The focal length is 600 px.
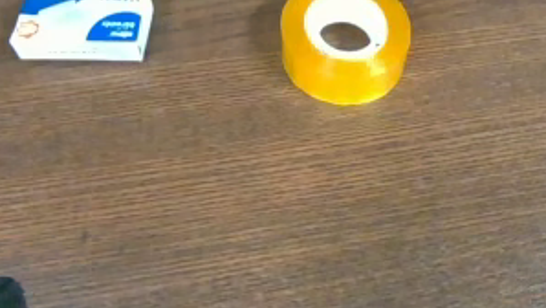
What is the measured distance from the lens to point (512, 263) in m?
0.207

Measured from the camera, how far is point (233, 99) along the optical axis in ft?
0.806

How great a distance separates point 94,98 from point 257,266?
9.9 cm

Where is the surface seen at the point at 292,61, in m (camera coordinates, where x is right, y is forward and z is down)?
(0.008, 0.240, -0.038)

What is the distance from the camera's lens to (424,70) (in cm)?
25.0

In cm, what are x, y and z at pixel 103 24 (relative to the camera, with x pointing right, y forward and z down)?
(-6.9, 24.7, -5.3)

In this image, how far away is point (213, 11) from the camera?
27.0 cm

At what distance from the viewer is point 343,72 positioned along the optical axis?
231 mm

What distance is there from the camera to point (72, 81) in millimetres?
254

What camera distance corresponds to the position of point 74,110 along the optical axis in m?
0.246

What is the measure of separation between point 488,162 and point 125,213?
13.8 centimetres

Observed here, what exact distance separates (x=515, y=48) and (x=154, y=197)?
0.166m

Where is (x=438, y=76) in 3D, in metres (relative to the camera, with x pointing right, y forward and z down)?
(0.071, 0.248, -0.033)

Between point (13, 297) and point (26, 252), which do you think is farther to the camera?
point (26, 252)

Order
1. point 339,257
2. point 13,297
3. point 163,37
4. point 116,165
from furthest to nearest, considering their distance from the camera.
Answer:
point 163,37, point 116,165, point 339,257, point 13,297

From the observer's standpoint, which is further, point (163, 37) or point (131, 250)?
point (163, 37)

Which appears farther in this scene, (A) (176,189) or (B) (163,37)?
(B) (163,37)

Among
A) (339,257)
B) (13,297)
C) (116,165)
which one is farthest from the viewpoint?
(116,165)

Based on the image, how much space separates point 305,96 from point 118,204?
0.274 ft

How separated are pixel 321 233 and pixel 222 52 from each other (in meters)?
0.092

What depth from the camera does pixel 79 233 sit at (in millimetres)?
221

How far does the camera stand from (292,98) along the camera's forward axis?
245 millimetres

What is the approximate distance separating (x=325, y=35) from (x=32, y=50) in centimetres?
12.2
